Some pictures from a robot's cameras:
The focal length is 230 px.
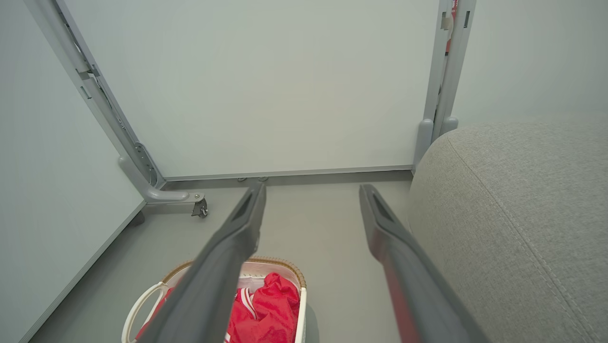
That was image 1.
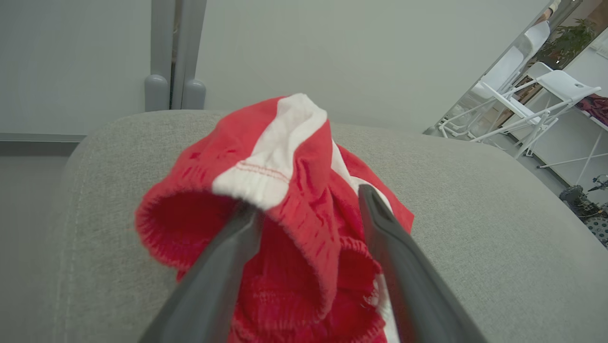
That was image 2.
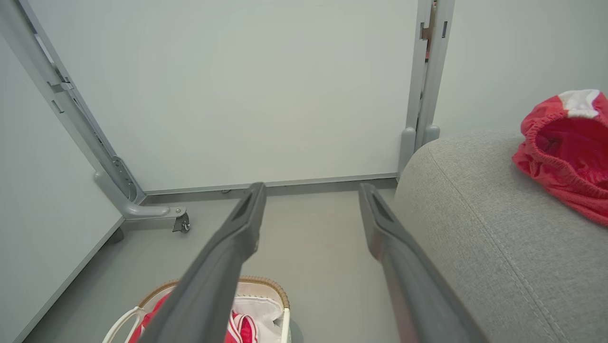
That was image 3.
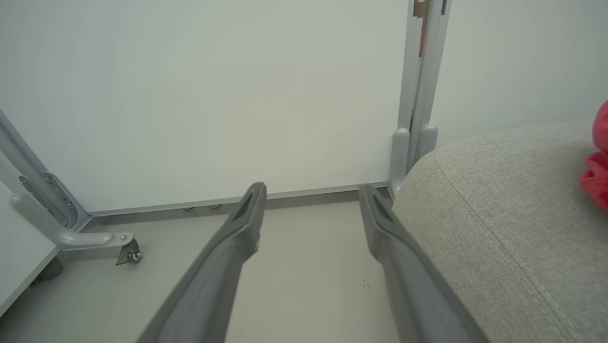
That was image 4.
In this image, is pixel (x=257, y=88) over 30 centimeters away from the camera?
Yep.
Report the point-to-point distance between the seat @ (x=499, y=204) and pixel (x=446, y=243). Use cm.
6.0
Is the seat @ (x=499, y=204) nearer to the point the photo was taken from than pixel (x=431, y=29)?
Yep.
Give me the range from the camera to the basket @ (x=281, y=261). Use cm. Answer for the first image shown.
45.3
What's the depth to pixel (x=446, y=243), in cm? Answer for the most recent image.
23.1
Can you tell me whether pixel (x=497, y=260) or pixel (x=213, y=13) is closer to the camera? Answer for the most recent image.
pixel (x=497, y=260)
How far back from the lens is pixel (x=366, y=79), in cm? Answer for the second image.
65.5
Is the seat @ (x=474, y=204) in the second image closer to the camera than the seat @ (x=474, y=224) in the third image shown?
Nope.
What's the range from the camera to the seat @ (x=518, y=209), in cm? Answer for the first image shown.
25.6
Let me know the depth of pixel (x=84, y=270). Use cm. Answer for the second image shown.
13.2
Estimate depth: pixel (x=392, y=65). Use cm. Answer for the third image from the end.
65.5
